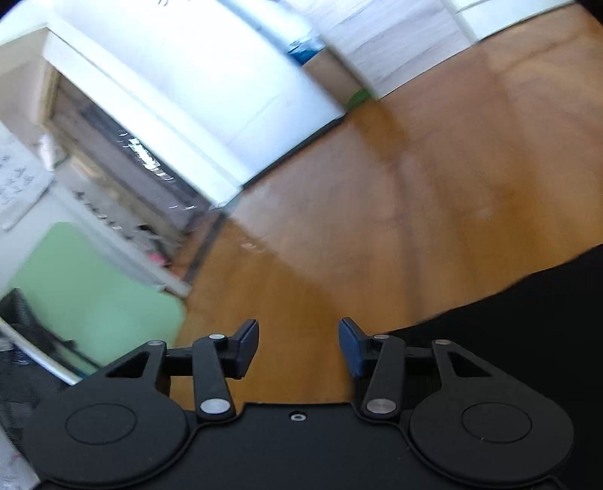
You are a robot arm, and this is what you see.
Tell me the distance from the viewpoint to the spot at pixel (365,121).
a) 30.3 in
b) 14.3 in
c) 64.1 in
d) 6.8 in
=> a
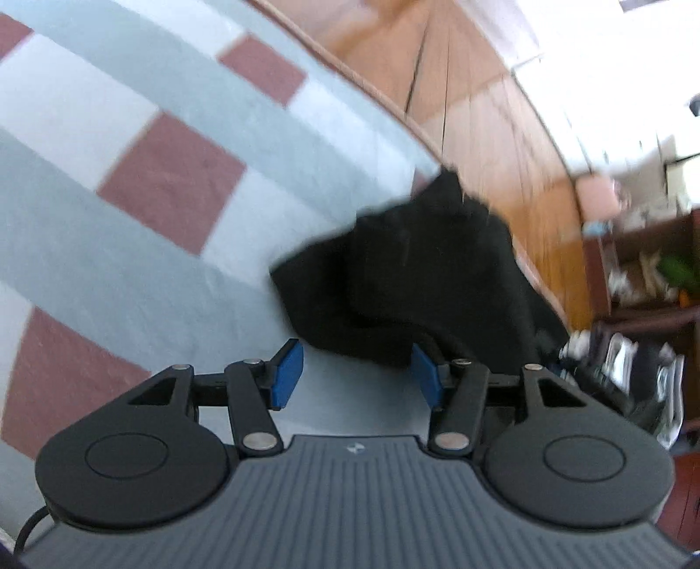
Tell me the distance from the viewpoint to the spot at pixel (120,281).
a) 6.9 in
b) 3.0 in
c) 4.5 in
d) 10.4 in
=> c
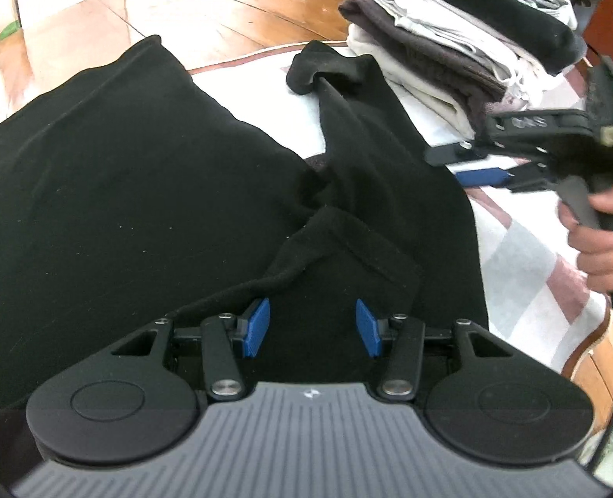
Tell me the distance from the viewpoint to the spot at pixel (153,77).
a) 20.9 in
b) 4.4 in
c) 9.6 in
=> c
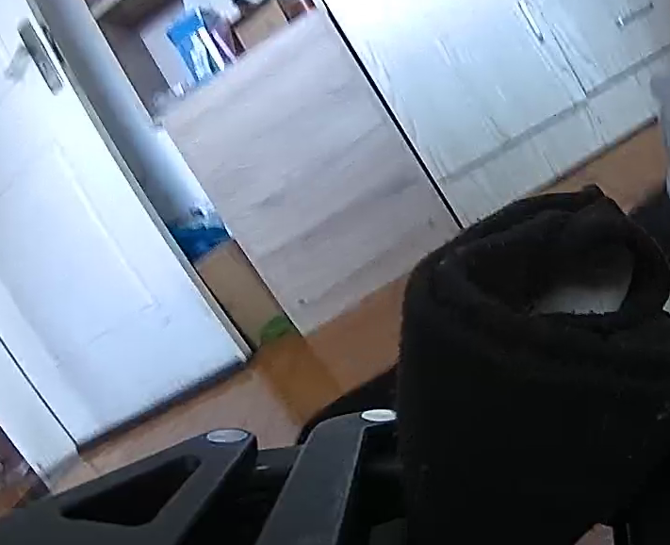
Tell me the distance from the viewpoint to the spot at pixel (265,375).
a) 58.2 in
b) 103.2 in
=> a
